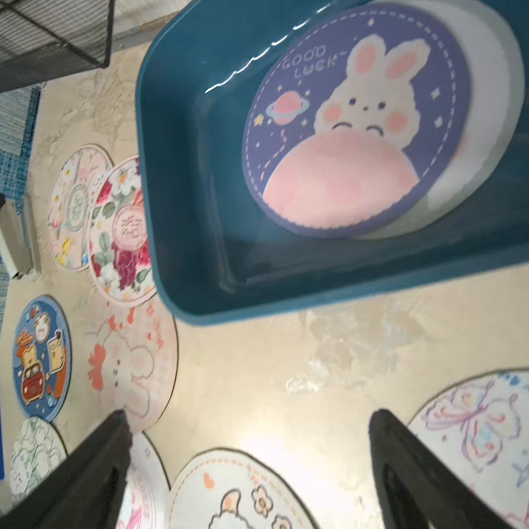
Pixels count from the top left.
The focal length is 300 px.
How big is the gap between the gripper tips and the purple bunny coaster near column 349, row 128?
[A] 0.22 m
[B] 0.91 m
[C] 0.45 m

A

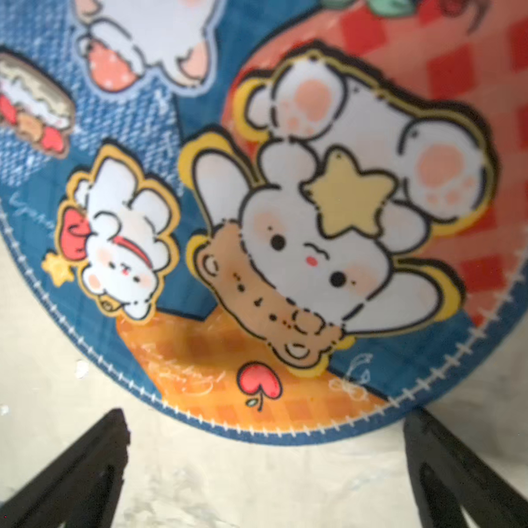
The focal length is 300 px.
How big is the gap between the gripper tips and the blue coaster near column 260, row 205?
[A] 0.14 m
[B] 0.07 m

B

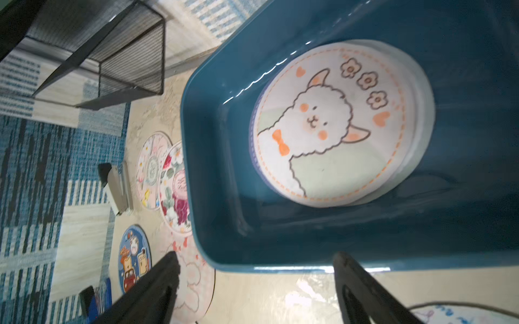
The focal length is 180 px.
How big is the gap between the gripper tips and the storage box near column 213, row 157?
[A] 0.35 m
[B] 0.21 m
[C] 0.58 m
[D] 0.13 m

B

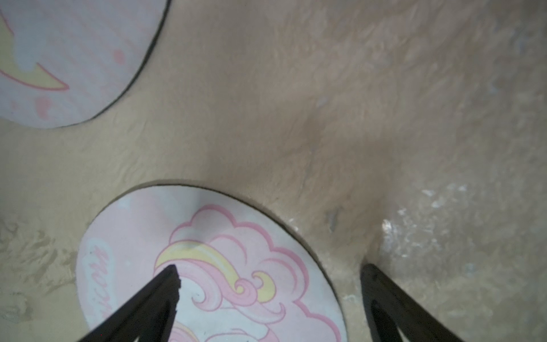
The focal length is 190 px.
How big is the gap between the gripper tips and the round pink unicorn-printed coaster near column 236, row 236? Report lengths in metres. No need to be exact.

0.03 m

